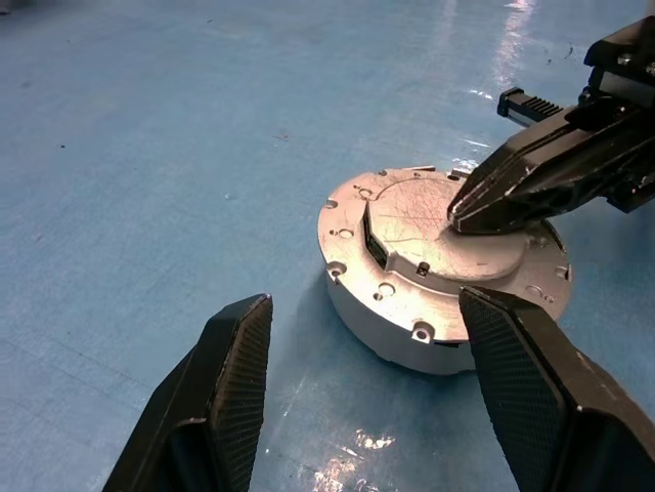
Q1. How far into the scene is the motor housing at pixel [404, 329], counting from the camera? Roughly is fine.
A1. ~12 cm

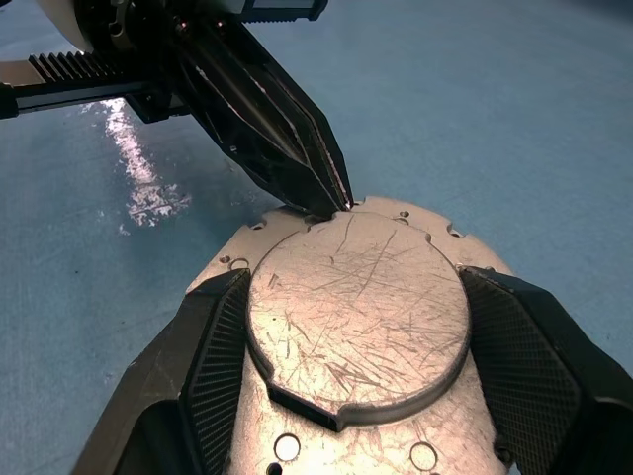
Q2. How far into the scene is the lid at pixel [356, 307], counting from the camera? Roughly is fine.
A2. ~9 cm

